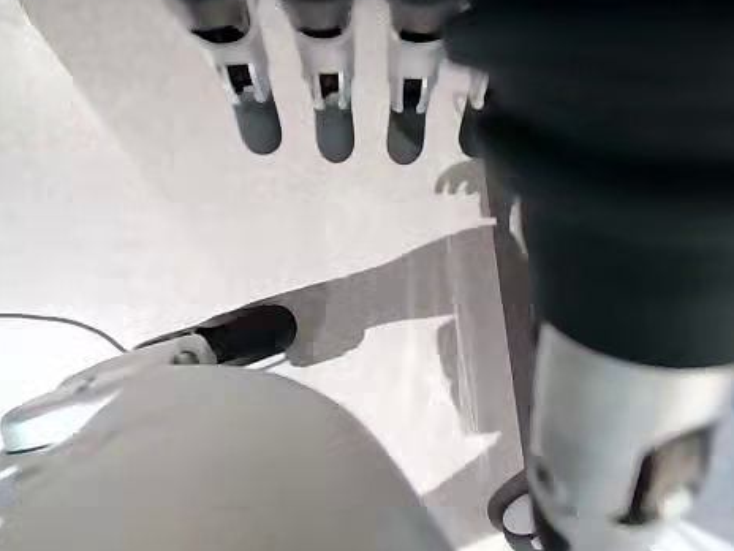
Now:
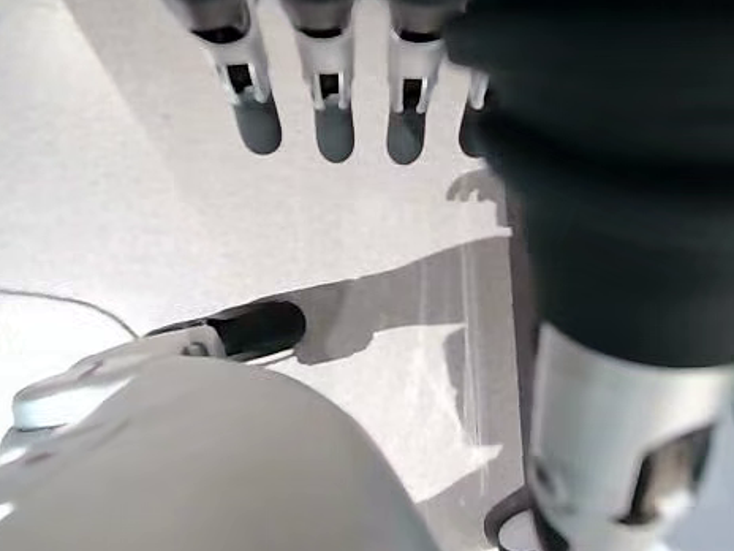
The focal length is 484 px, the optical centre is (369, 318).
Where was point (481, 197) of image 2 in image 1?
[469, 189]
